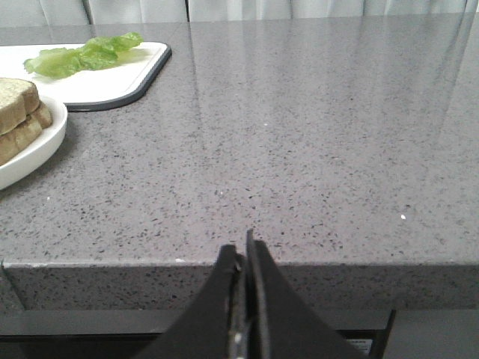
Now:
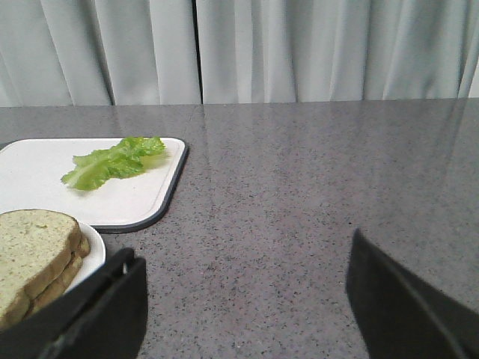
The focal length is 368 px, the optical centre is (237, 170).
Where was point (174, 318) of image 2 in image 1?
[146, 173]
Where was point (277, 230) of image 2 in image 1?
[269, 106]
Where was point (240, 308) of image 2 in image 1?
[225, 164]
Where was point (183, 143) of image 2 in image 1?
[165, 45]
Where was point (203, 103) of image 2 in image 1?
[190, 21]
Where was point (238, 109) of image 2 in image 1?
[227, 24]
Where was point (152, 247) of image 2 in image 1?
[125, 121]
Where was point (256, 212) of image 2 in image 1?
[245, 94]
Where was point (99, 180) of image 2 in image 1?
[69, 70]
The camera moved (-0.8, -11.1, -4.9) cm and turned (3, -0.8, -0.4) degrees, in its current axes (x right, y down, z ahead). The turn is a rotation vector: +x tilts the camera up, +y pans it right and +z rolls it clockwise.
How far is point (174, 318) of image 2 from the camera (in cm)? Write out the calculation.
Match in image 1: (146, 173)
Lens distortion: small
Without the rotation = (146, 173) rotated by (-3, 0.8, 0.4) degrees = (151, 192)
Shift in y = 192 − 318 = -126 px
Pixels from centre = 192 − 170 = 22 px
Depth = (focal length × move down − pixels from centre × move ahead) / shift = (368 × (-11.1) − 22 × (-4.9)) / (-126) = (-4084.8 − (-107.8)) / (-126) = -3977 / (-126) = 31.6 cm
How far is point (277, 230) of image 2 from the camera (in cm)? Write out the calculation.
Match in image 1: (269, 106)
Lens distortion: small
Without the rotation = (269, 106) rotated by (-3, 0.8, 0.4) degrees = (274, 126)
Shift in y = 126 − 230 = -104 px
Pixels from centre = 126 − 170 = -44 px
Depth = (focal length × move down − pixels from centre × move ahead) / shift = (368 × (-11.1) − (-44) × (-4.9)) / (-104) = (-4084.8 − 215.6) / (-104) = -4300.4 / (-104) = 41.3 cm
